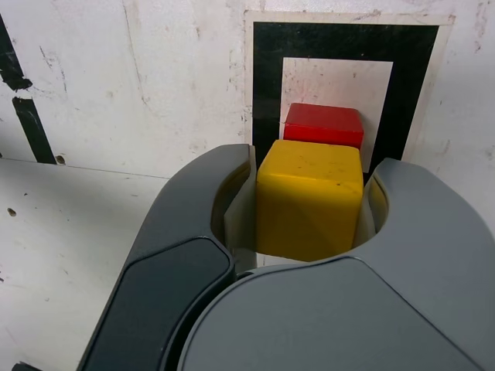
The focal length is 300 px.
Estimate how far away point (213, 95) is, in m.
0.198
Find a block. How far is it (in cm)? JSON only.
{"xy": [310, 123], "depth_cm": 15.2}
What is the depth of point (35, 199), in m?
0.289
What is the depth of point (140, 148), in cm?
23.3
